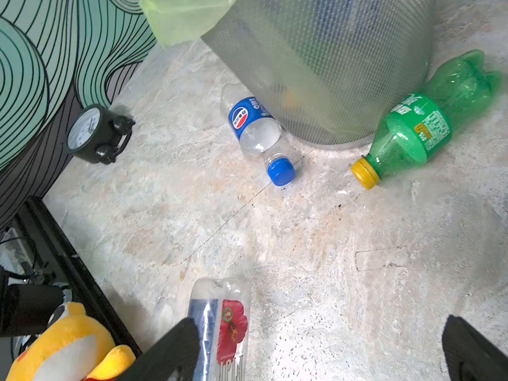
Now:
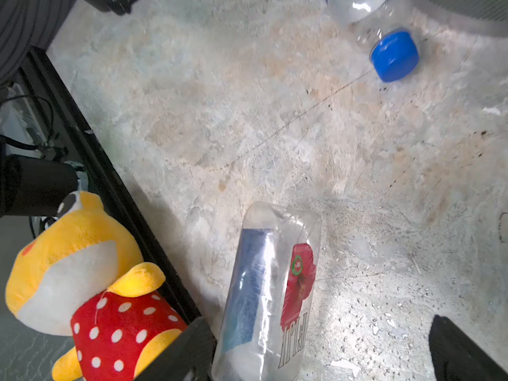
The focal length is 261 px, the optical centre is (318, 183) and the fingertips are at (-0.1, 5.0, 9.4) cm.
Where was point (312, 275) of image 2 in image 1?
[243, 323]
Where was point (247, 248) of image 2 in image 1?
[192, 309]
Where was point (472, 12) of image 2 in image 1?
[319, 141]
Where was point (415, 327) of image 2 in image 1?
[317, 346]
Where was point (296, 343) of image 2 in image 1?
[233, 378]
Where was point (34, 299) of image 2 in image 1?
out of view
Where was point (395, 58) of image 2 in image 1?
[279, 172]
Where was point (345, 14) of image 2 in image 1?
[254, 148]
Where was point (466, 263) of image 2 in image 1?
[341, 290]
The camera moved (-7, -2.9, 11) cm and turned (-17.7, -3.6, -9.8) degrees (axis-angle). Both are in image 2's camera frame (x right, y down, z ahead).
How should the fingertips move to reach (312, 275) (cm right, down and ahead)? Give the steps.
Match in image 1: (243, 323)
Lens distortion: small
Without the rotation = (243, 323) rotated by (17.7, 3.6, 9.8) degrees = (253, 219)
Parallax in x = 253 - 312 = -59 px
Pixels from centre = 253 - 318 = -65 px
Depth = (focal length * move right - pixels from centre * move ahead) / parallax = (261 * (-7) - (-65) * 11) / (-59) = (-1827 - (-715)) / (-59) = -1112 / (-59) = 18.8 cm
Right of the camera ≈ -0.5 cm
Down from the camera ≈ 6.1 cm
Offset = (right, down, depth) - fingertips = (-0.5, 6.1, 18.8) - (-0.1, 5.0, 9.4) = (-0.4, 1.1, 9.4) cm
Would closing now pinch that exact spot? no
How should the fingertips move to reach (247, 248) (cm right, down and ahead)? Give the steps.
Match in image 1: (192, 309)
Lens distortion: small, but non-square pixels can throw off triangulation
Depth by eye ≈ 17.3 cm
Right of the camera ≈ -4.7 cm
Down from the camera ≈ 4.1 cm
Offset = (right, down, depth) - fingertips = (-4.7, 4.1, 17.3) - (-0.1, 5.0, 9.4) = (-4.6, -0.9, 7.9) cm
Would closing now pinch that exact spot? no
